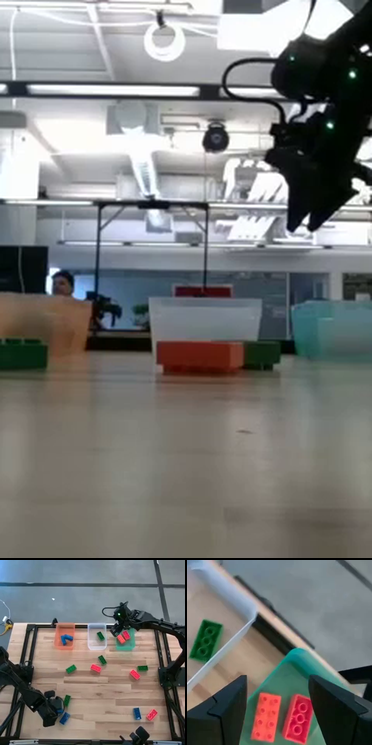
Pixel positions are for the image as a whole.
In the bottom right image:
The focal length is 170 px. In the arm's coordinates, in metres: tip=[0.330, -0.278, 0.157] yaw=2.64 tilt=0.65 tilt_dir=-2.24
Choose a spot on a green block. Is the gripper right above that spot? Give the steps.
Green block: pixel (205, 639)
Spot straight below the gripper: (257, 692)
Offset right in the image ≈ -0.082 m
Offset up in the image ≈ 0.075 m
Image right, in the arm's axes = (cos(yaw), sin(yaw)) = (cos(2.64), sin(2.64)) = (-0.877, 0.481)
Image up, in the arm's axes = (-sin(yaw), cos(yaw)) = (-0.481, -0.877)
Move = offset right × image right + offset up × image up = -0.082 × (-0.877, 0.481) + 0.075 × (-0.481, -0.877) = (0.036, -0.105) m
Goal = tip + move = (0.330, -0.278) + (0.036, -0.105) = (0.366, -0.383) m
Length of the move = √(0.036² + (-0.105)²) = 0.111 m
Lined up (within 0.02 m)? 0.111 ≥ 0.02, so no
